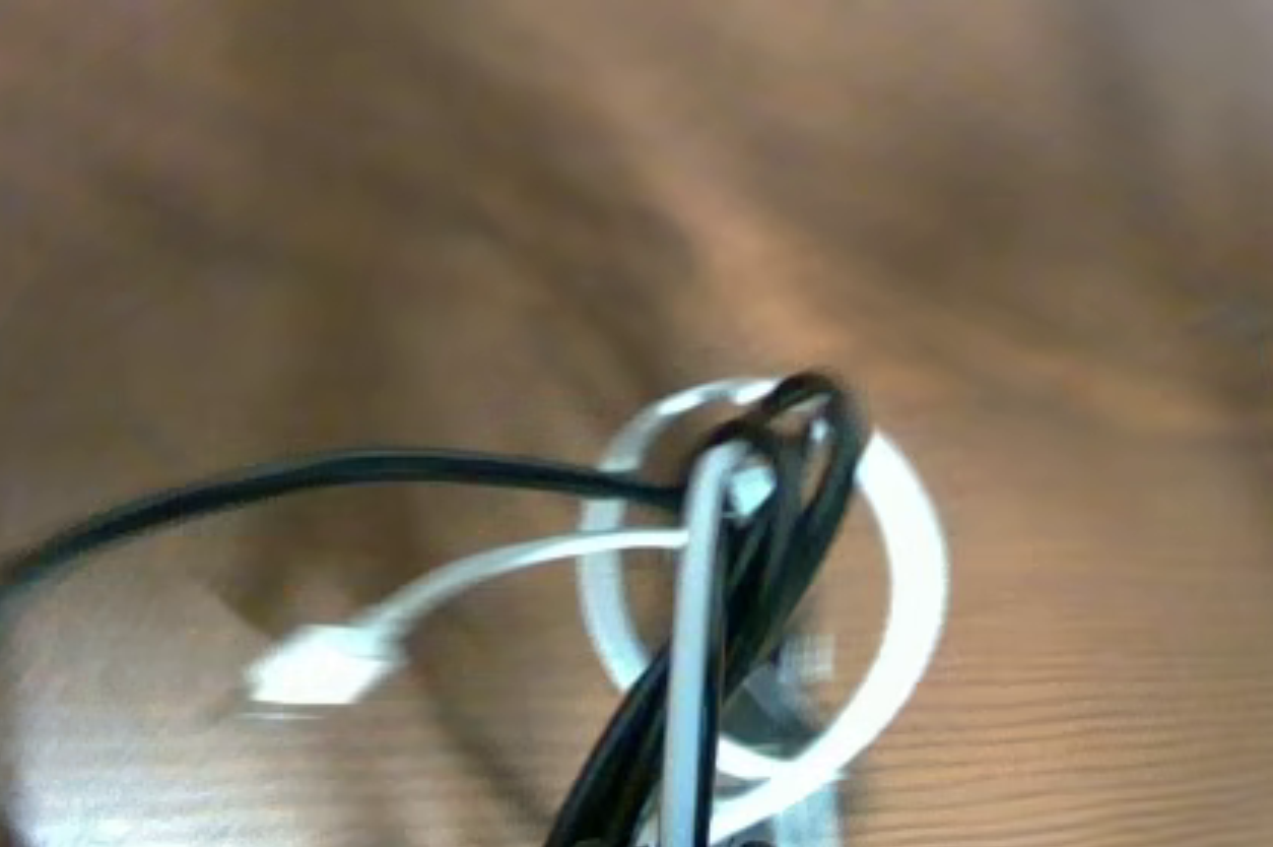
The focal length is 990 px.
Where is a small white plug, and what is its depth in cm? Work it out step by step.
Position in the image: (330, 659)
Opposite edges: (251, 665), (400, 665)
Size in the image = 400 − 251 = 149 px
Physical size ≈ 2.7 cm
Distance from the camera = focal length × physical size / size in the image = 990 × 2.7 / 149 = 17.9 cm
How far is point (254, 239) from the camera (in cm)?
17.5
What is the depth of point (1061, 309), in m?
0.282
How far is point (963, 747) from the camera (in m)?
0.268
